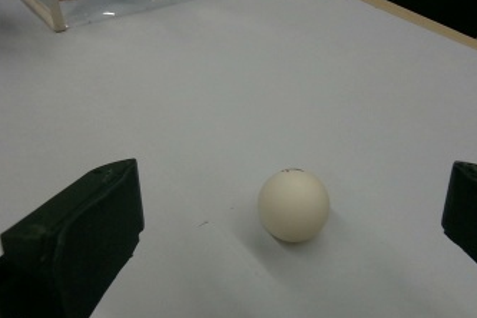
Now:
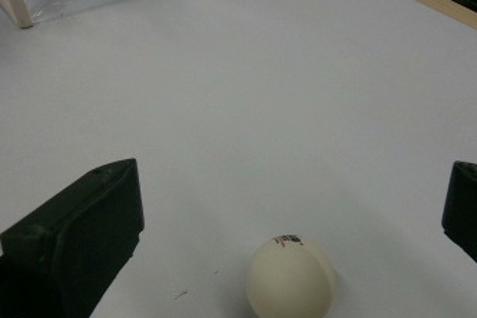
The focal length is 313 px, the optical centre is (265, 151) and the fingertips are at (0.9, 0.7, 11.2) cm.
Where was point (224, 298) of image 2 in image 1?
[239, 225]
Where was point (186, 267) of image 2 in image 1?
[207, 204]
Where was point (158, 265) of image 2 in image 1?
[183, 203]
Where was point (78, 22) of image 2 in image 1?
[104, 28]
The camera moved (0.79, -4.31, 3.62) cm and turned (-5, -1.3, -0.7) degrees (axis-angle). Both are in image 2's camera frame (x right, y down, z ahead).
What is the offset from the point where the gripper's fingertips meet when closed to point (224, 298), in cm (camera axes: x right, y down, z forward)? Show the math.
Same point in image 1: (239, 225)
Lens distortion: small
Without the rotation = (239, 225) rotated by (5, 1.3, 0.7) degrees = (246, 196)
Disparity in y = 196 - 298 = -102 px
Pixels from centre = 196 - 151 = 45 px
Depth = (focal length × move down - pixels from centre × move ahead) / disparity = (313 × (-4.31) - 45 × 3.62) / (-102) = (-1349.03 - 162.9) / (-102) = -1511.93 / (-102) = 14.8 cm
Right of the camera = (x - centre x) × depth / focal length = (224 - 265) × 14.8 / 313 = -1.9 cm
Down from the camera = (y - centre y) × depth / focal length = (298 - 151) × 14.8 / 313 = 7.0 cm
Offset = (right, down, depth) - fingertips = (-1.9, 7.0, 14.8) - (0.9, 0.7, 11.2) = (-2.8, 6.3, 3.6) cm
Between the fingers? no
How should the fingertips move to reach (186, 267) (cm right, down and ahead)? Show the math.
Same point in image 1: (207, 204)
Lens distortion: small
Without the rotation = (207, 204) rotated by (5, 1.3, 0.7) degrees = (214, 175)
Disparity in y = 175 - 267 = -92 px
Pixels from centre = 175 - 151 = 24 px
Depth = (focal length × move down - pixels from centre × move ahead) / disparity = (313 × (-4.31) - 24 × 3.62) / (-92) = (-1349.03 - 86.88) / (-92) = -1435.91 / (-92) = 15.6 cm
Right of the camera = (x - centre x) × depth / focal length = (186 - 265) × 15.6 / 313 = -3.9 cm
Down from the camera = (y - centre y) × depth / focal length = (267 - 151) × 15.6 / 313 = 5.8 cm
Offset = (right, down, depth) - fingertips = (-3.9, 5.8, 15.6) - (0.9, 0.7, 11.2) = (-4.8, 5.1, 4.4) cm
Between the fingers? no
